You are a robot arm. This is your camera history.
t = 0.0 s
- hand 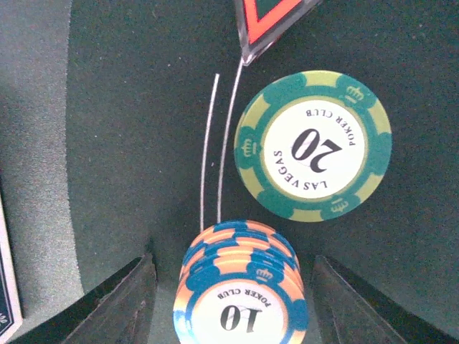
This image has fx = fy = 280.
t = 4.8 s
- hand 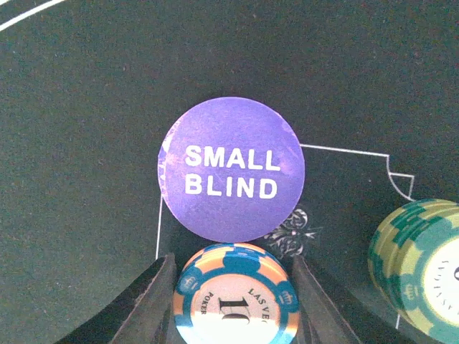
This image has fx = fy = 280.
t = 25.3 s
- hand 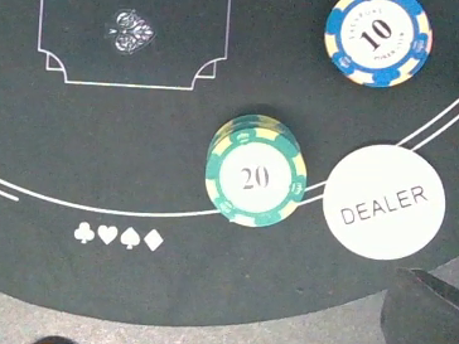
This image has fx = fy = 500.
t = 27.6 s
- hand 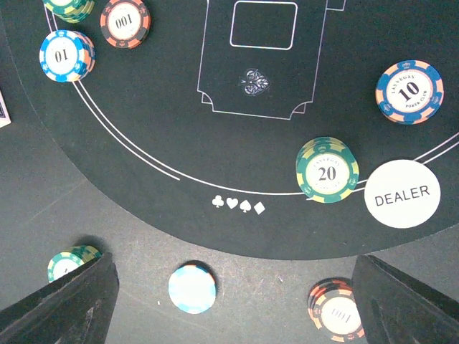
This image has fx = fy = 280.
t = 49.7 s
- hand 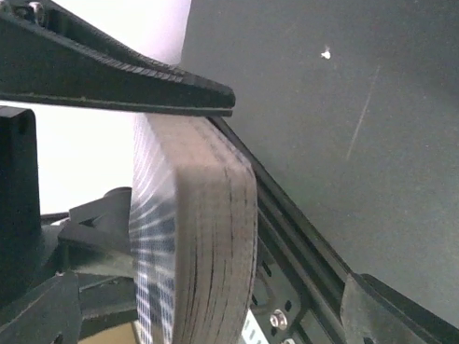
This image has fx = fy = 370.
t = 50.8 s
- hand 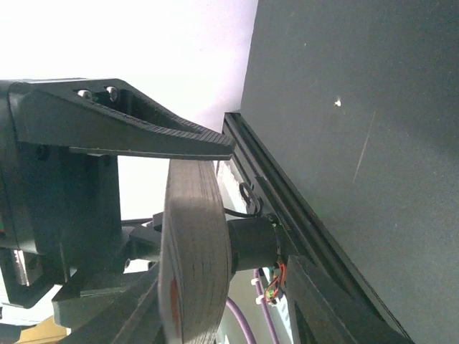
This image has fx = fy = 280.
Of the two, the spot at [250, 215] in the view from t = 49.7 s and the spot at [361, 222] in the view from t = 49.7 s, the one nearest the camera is the spot at [250, 215] in the view from t = 49.7 s.
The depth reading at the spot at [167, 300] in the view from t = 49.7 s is 7.6 cm.
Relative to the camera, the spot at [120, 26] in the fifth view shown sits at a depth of 48.8 cm.
